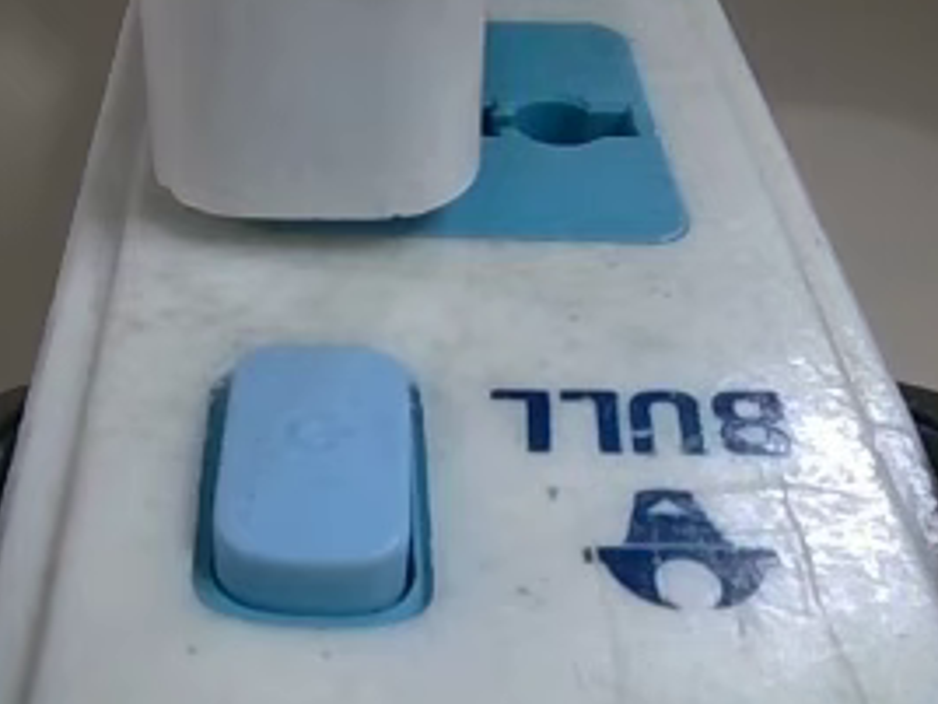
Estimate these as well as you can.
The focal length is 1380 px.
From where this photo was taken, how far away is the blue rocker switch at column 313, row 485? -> About 3.0 inches
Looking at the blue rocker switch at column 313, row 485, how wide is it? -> About 0.5 inches
